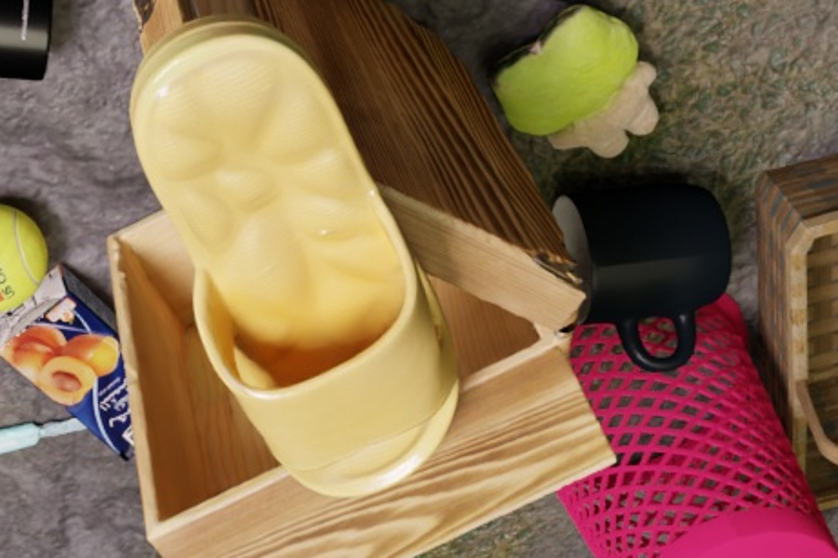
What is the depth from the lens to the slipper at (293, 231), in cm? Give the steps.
Opposite edges: (171, 36), (402, 480)
Physical size parallel to the image plane ≈ 21.3 cm
Size in the image = √((402 − 171)² + (480 − 36)²) = 500 px
Focal length ≈ 1670 px
Distance = focal length × physical size / size in the image = 1670 × 21.3 / 500 = 71.1 cm
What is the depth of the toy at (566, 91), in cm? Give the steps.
Opposite edges: (492, 79), (655, 79)
Physical size parallel to the image plane ≈ 10.0 cm
Size in the image = 655 − 492 = 163 px
Distance = focal length × physical size / size in the image = 1670 × 10.0 / 163 = 102.5 cm
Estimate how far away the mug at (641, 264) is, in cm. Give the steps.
Opposite edges: (648, 179), (650, 372)
Physical size parallel to the image plane ≈ 12.3 cm
Size in the image = √((650 − 648)² + (372 − 179)²) = 193 px
Distance = focal length × physical size / size in the image = 1670 × 12.3 / 193 = 106.4 cm
